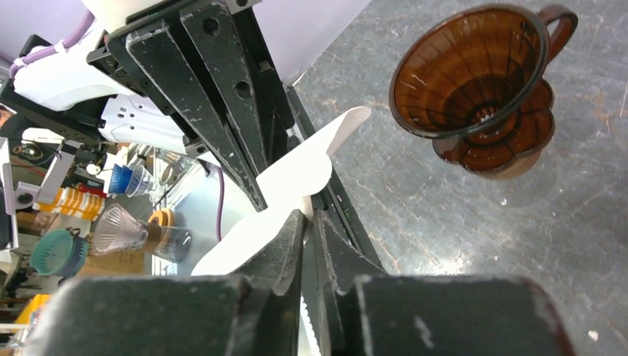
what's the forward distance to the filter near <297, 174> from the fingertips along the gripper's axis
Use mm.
14 mm
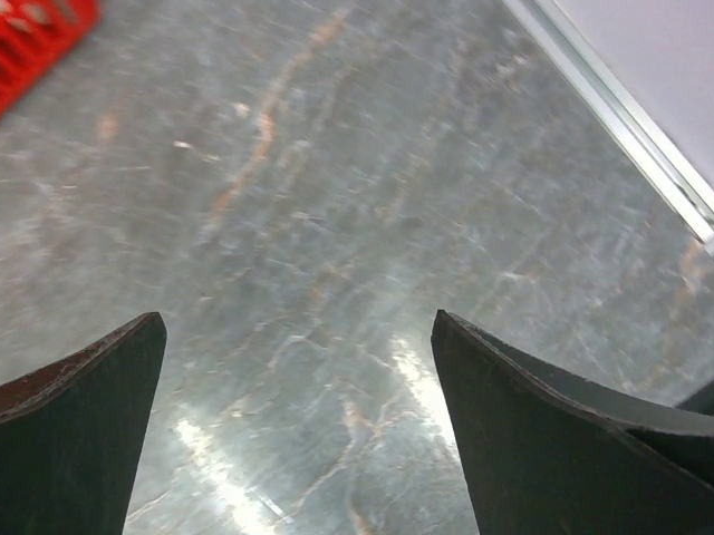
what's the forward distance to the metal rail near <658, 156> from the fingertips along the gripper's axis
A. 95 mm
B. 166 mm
B
